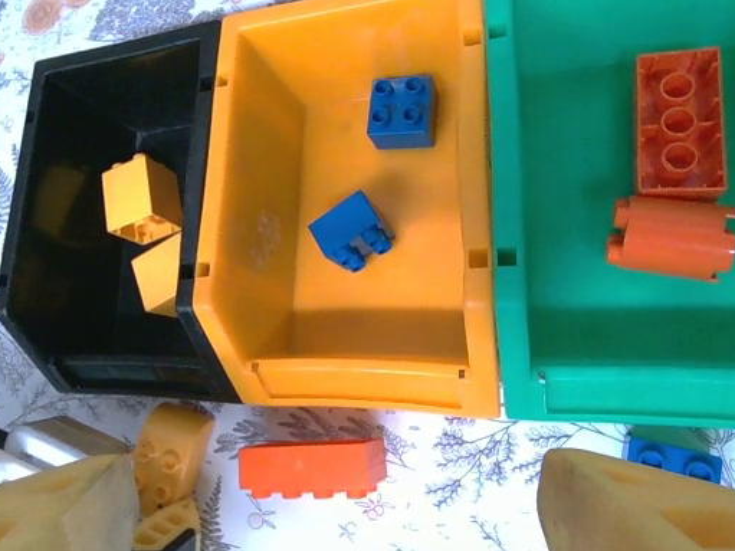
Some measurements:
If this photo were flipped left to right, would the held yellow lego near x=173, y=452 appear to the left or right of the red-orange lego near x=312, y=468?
right
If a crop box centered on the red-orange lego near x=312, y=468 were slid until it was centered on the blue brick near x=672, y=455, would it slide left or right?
right
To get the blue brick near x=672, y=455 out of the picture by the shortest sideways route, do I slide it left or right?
right
